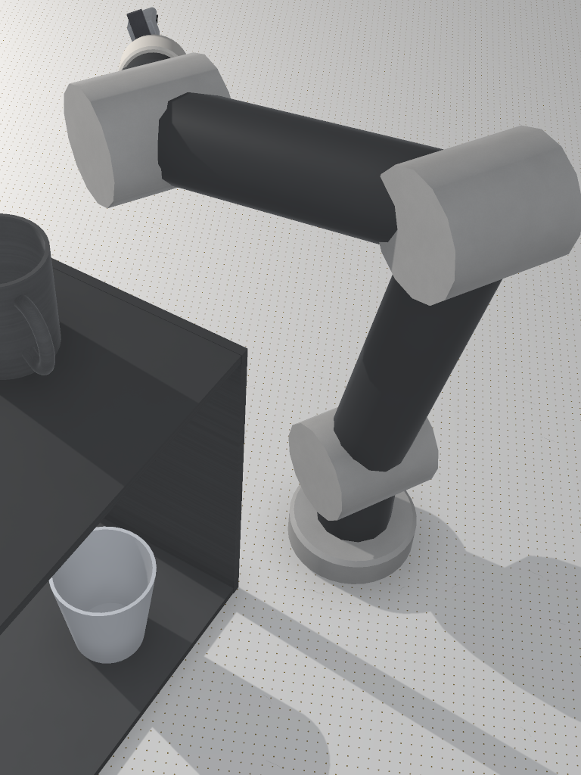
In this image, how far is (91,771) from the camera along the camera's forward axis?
93.5 centimetres

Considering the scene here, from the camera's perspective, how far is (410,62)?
1.687 metres

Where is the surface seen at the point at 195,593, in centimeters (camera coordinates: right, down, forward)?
(-8.5, 18.4, 105.3)

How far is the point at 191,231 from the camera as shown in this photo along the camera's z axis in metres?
1.406

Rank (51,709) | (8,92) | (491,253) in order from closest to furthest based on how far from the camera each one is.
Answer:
(491,253) → (51,709) → (8,92)

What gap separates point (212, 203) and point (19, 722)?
2.317 feet

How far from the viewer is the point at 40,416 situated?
0.791 meters

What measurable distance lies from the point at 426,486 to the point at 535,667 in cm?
21.3

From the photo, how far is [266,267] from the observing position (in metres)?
1.369

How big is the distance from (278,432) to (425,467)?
0.227 metres

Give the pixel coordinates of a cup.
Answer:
(107, 588)

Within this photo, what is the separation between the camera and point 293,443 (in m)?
1.031

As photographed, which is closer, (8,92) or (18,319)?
(18,319)

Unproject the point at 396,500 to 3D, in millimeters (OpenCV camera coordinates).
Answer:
(99, 106, 1103)

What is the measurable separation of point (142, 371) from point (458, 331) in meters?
0.221

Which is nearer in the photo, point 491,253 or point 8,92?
point 491,253

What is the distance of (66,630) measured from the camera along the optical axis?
1.021 meters

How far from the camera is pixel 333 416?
3.285 feet
